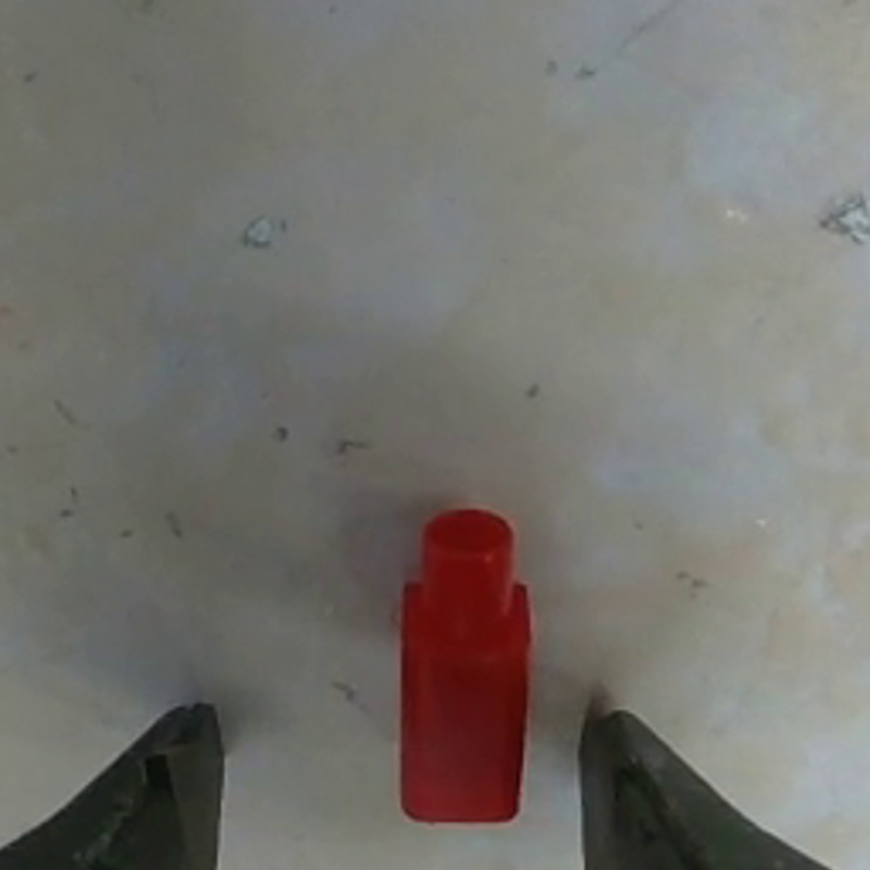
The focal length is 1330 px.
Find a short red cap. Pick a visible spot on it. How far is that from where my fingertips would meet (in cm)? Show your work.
Where the fingertips would meet: at (406, 751), depth ≈ 14.9 cm
Short red cap: at (467, 610), depth ≈ 13.3 cm
Ahead = object depth - fingertip depth = 13.3 - 14.9 = -1.6 cm
Right of the fingertips ≈ 0.6 cm
Down from the fingertips ≈ -1.6 cm
Total distance = sqrt(ahead^2 + right^2 + down^2) = sqrt((-1.6)^2 + 0.6^2 + (-1.6)^2) = 2.3 cm
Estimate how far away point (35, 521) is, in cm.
13.6
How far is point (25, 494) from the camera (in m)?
0.14
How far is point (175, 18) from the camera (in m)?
0.11
